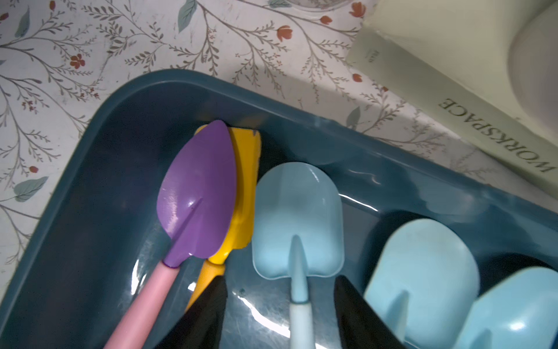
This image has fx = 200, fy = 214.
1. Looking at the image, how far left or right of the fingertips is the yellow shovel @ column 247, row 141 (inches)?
1 inch left
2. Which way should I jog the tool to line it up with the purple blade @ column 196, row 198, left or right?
left
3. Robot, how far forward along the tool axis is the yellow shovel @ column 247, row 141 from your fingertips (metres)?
0.07 metres
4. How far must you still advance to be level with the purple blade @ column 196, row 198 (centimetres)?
6 centimetres
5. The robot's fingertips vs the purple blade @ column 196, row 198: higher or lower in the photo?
lower
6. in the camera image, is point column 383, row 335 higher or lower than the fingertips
lower
